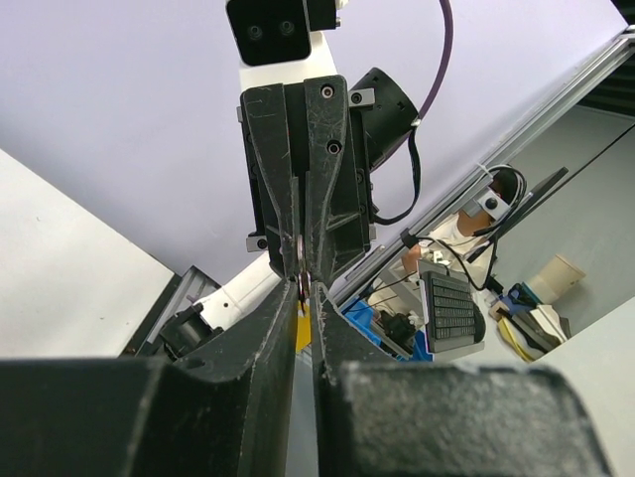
Q: At what distance from the camera does the point at (582,304) appear, in millimetres?
A: 2619 mm
Q: What's the distance to the point at (163,124) from the camera position, in millimetres?
A: 764 mm
Q: how far is the point at (210,159) from the point at (185,209) in real life
In millimetres, please.
A: 127 mm
Q: Guess how far the point at (185,209) is from the lens. In millimetres, please.
A: 836 mm
Q: How far would I have to move to get from the point at (474,279) to the point at (486,166) in a straight line, in millimetres?
A: 220 mm
Q: The point at (486,166) is how far from the camera, in millimetres?
A: 746 mm
Q: How far is the point at (474,279) from me, looking through this camera, in millimetres?
A: 710 mm
